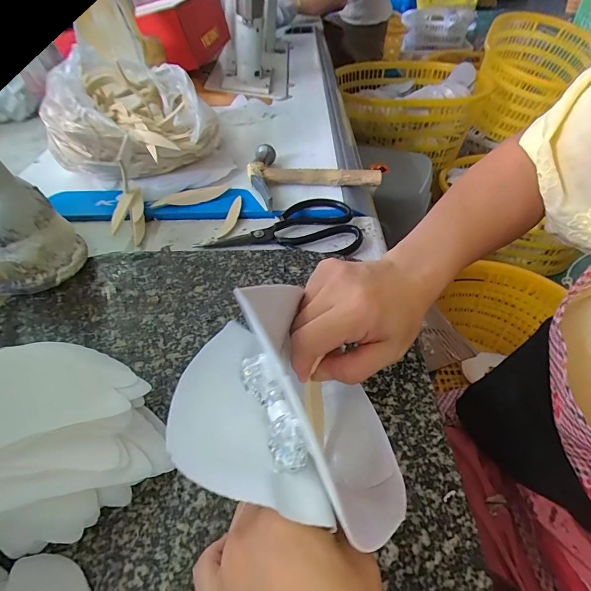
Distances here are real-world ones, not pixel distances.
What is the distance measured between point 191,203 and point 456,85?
122.1cm

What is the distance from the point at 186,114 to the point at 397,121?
0.973 metres

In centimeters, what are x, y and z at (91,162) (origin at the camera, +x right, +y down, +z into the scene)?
(-26.6, -17.4, 48.8)

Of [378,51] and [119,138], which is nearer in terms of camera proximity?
[119,138]

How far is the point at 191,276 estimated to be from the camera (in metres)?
0.375

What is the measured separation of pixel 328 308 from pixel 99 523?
18.5 cm

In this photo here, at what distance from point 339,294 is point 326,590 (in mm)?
135

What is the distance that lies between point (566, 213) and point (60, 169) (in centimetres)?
60.8

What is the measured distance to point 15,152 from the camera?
2.349 feet

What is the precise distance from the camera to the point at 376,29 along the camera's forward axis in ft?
5.014

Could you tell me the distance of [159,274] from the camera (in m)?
0.377

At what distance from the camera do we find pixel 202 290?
359mm

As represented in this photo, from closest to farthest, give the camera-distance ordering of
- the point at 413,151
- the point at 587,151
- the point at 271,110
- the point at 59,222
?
1. the point at 587,151
2. the point at 59,222
3. the point at 271,110
4. the point at 413,151

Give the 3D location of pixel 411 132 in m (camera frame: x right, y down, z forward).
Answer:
(0.407, -0.573, 1.313)

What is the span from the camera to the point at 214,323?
33.1cm

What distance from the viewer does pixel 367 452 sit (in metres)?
0.229

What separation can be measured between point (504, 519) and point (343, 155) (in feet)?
2.514

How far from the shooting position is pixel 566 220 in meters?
0.278

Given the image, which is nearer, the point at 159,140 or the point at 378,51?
the point at 159,140

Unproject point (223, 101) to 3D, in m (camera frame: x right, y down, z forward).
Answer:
(-0.144, -0.390, 0.750)

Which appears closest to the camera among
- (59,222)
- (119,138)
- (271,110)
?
(59,222)

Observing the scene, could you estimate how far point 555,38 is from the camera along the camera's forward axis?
1560 mm

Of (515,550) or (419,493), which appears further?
(515,550)
